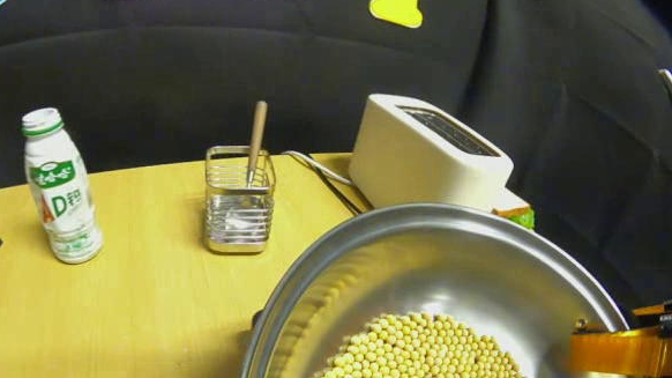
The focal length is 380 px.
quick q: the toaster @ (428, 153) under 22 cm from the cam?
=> No.
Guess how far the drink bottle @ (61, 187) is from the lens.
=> I'd say 29.5 cm.
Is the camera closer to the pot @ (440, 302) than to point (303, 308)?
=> No.
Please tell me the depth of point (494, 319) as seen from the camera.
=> Point (494, 319) sits about 24.6 cm away.
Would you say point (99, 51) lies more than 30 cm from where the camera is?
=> Yes.
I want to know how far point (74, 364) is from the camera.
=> It's 23.5 cm away.
